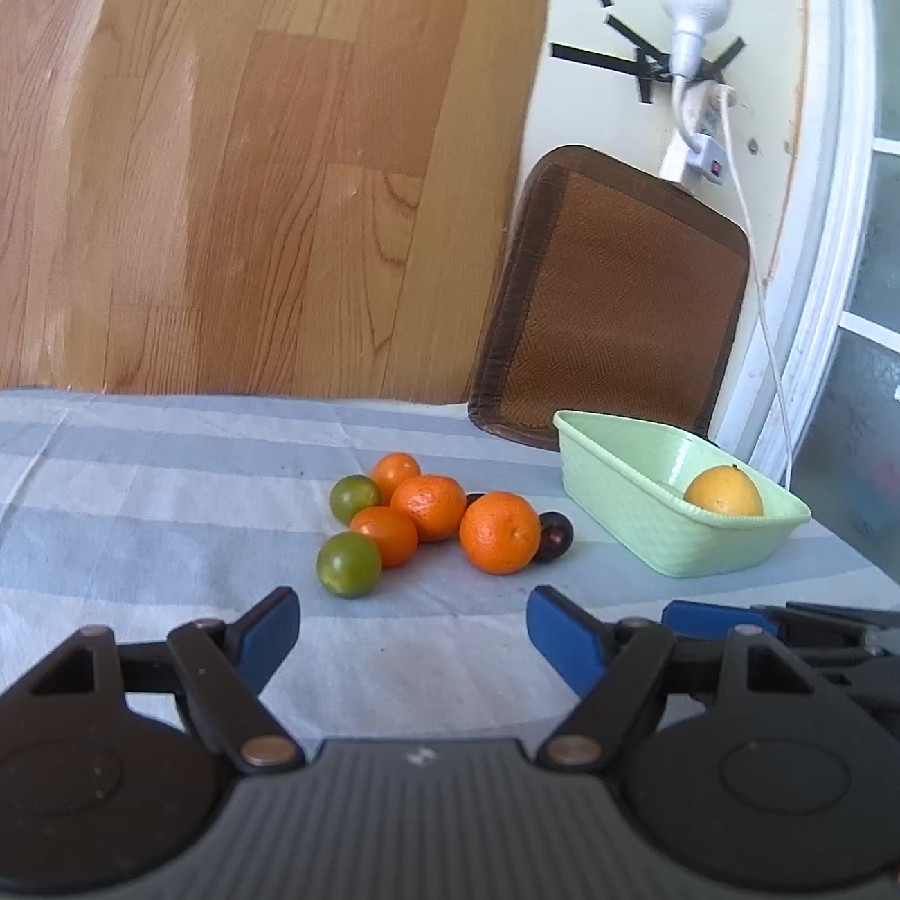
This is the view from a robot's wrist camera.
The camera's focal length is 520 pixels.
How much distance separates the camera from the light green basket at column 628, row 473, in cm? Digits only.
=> 28.9
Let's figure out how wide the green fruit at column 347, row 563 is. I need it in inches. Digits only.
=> 1.1
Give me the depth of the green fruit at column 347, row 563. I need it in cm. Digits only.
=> 20.9
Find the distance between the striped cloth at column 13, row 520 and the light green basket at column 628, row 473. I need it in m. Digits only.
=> 0.340
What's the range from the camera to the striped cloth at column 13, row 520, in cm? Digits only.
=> 19.9
